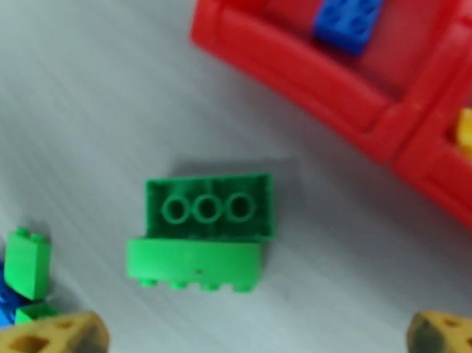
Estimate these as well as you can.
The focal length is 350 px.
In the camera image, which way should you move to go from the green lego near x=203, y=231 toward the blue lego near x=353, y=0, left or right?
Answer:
Right.
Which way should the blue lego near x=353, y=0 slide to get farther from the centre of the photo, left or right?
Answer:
Right.
